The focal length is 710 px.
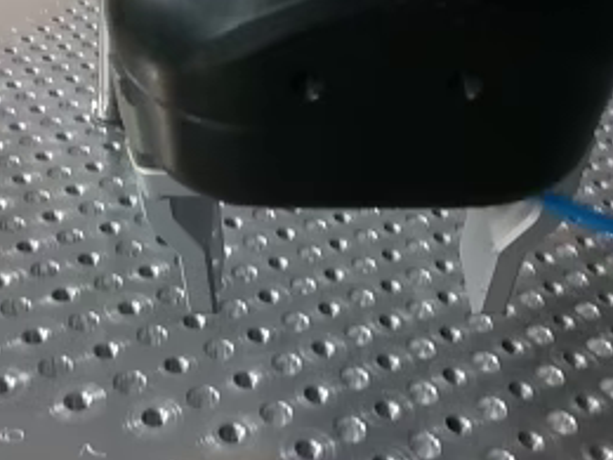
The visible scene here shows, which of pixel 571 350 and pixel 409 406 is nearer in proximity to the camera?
pixel 409 406

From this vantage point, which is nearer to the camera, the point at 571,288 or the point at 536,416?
the point at 536,416

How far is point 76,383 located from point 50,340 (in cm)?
1.8

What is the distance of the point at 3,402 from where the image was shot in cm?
17.7

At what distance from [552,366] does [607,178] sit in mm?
164

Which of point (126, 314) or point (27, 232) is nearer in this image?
point (126, 314)

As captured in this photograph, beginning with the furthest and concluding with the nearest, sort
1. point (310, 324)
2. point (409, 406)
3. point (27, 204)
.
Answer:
point (27, 204) > point (310, 324) > point (409, 406)

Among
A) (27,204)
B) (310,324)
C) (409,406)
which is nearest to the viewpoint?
(409,406)

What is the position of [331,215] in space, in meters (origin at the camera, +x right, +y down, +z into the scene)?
(0.010, -0.006, 0.281)

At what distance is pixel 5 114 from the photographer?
312mm

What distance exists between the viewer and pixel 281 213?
27.7 centimetres

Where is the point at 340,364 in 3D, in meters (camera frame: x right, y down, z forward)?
(0.010, 0.040, 0.210)

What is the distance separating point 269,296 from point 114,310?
0.050 m

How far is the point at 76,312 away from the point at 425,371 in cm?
10.5

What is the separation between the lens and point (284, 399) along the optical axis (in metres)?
0.193

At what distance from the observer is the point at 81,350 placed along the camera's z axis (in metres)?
0.197

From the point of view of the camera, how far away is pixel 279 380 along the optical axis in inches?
7.86

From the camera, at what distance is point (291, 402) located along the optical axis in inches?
7.61

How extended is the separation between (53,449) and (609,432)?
0.497 ft

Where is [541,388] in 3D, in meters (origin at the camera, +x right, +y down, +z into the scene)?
(0.071, 0.048, 0.216)

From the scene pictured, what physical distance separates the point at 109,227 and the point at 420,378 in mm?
120

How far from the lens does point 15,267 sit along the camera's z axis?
0.223 metres

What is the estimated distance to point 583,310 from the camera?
0.260 m
